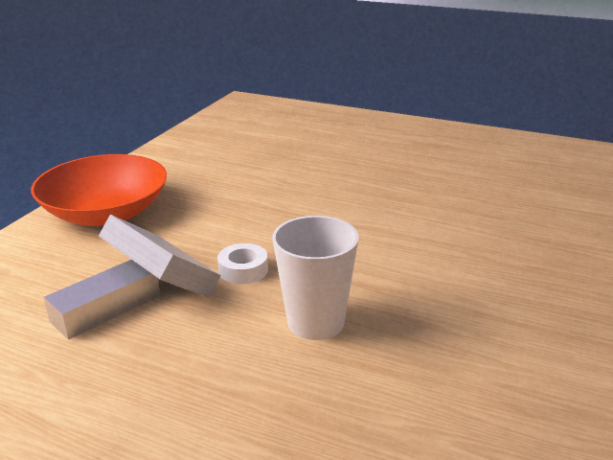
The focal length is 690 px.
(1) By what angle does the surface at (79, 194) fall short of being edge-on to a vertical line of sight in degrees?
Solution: 56
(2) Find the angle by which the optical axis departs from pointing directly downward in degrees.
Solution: 61
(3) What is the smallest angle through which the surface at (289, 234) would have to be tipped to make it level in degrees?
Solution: 83
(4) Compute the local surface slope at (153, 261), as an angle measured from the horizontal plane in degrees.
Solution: 48
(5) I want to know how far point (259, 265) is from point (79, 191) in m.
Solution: 0.326
